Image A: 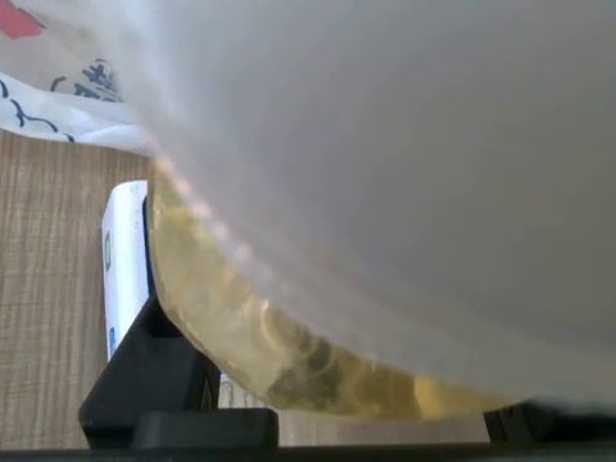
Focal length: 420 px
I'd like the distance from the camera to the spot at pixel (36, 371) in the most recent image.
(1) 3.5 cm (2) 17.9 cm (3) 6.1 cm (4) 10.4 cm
(2)

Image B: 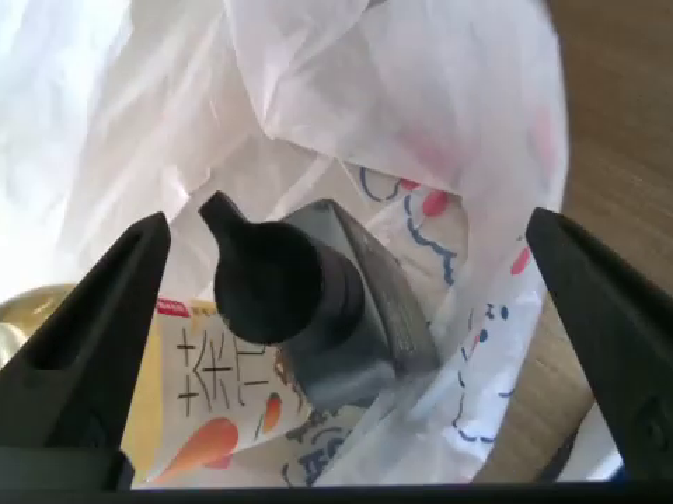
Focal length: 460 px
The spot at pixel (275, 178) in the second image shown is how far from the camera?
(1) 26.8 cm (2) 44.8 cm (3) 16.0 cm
(1)

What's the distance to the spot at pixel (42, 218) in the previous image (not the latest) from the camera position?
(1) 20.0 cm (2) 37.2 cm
(1)

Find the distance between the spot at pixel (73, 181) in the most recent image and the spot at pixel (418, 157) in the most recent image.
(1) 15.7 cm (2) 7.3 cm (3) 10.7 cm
(1)

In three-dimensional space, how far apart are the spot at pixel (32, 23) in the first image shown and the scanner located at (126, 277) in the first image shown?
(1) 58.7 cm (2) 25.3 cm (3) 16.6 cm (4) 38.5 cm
(3)

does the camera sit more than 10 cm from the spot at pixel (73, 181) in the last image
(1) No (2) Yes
(2)

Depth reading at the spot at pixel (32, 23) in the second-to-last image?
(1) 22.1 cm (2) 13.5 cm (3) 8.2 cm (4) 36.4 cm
(1)

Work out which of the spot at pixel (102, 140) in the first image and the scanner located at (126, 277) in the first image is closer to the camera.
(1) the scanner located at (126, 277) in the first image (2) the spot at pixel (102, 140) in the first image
(1)

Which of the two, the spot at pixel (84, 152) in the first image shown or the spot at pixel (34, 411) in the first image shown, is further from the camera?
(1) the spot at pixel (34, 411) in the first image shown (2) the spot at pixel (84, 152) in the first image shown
(2)

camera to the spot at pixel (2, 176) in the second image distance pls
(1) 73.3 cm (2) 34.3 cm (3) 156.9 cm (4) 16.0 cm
(4)

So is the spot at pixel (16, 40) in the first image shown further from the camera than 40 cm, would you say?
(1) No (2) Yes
(1)

